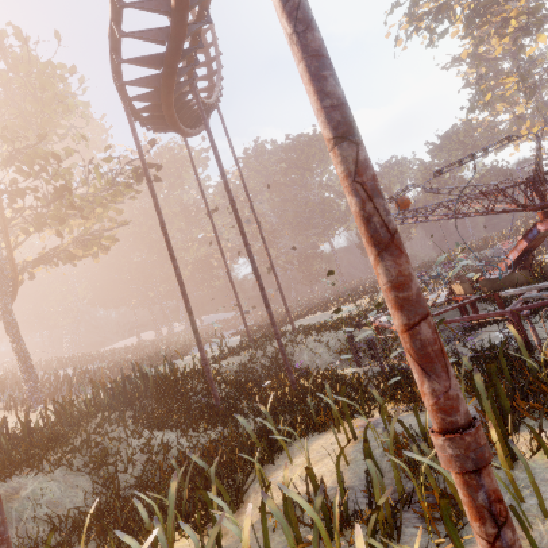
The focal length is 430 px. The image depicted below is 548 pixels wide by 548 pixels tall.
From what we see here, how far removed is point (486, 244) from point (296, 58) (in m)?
42.0

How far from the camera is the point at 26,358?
70.4 ft

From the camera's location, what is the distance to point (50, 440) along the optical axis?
997 cm

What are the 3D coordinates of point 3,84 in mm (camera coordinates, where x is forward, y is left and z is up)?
(19846, 13018, 9168)

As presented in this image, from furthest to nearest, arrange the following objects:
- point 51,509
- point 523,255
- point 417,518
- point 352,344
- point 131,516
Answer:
point 523,255 > point 352,344 > point 51,509 > point 131,516 > point 417,518

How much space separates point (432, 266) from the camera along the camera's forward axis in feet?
118

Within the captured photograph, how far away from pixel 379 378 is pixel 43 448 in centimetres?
763

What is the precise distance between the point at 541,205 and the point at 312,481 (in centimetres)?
1173

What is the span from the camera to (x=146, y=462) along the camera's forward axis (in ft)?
30.5

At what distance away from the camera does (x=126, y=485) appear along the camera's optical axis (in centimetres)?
903

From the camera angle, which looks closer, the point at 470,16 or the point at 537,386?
the point at 537,386

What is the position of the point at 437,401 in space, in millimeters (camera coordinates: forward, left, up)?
(1787, -654, -500)

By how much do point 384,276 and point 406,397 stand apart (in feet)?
26.6

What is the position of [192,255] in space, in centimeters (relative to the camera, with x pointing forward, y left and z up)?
(6790, 1292, 316)

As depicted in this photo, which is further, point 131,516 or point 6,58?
point 6,58

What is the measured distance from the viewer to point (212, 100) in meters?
18.7

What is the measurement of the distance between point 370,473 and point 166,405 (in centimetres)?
815

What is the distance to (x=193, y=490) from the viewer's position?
743cm

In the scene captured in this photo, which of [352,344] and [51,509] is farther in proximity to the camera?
[352,344]

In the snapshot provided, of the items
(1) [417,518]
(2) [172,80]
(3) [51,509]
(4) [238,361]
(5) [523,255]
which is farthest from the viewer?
(4) [238,361]

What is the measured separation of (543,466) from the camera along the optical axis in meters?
4.86

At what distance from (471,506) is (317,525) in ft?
7.01

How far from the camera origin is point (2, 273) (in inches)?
850
